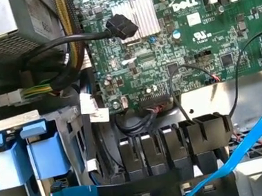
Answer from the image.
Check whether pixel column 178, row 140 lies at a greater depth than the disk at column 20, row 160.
Yes.

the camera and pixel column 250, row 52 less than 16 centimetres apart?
No.

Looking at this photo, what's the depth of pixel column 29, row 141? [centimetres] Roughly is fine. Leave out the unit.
18

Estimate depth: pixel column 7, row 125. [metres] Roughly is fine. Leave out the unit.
0.18

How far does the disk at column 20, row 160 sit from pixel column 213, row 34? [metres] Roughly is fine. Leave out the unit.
0.24

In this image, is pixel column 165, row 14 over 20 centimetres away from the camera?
Yes.

